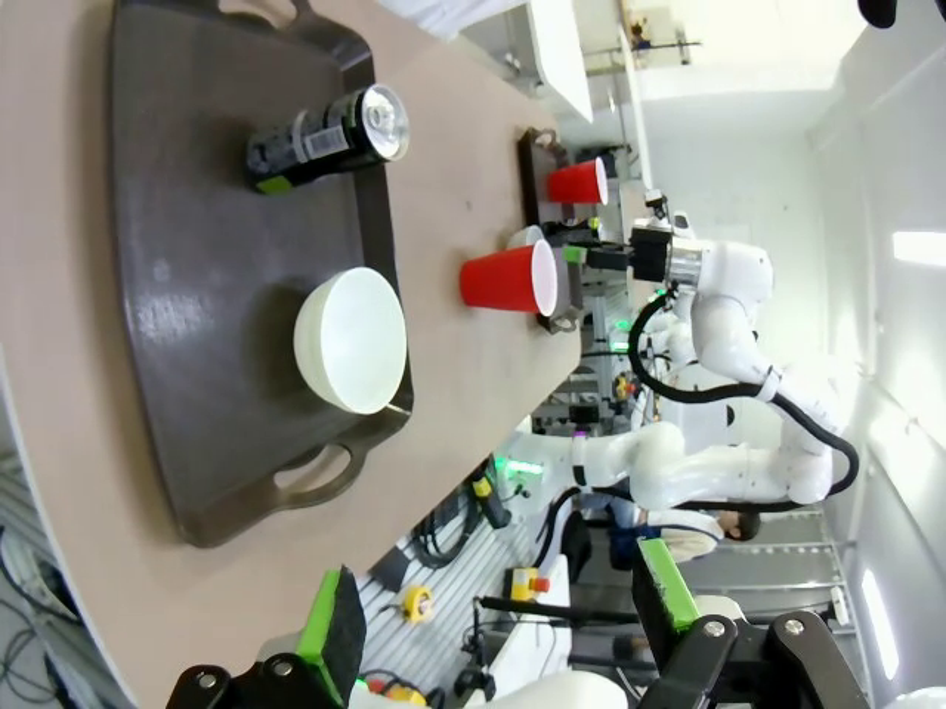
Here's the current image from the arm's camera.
1. The red cup at (518, 279) length?
0.123 m
2. Which is closer to the camera if you compare the red cup at (518, 279) and the can at (362, 132)?
the can
3. To grasp the red cup at (518, 279), what opening width is needed?
0.074 m
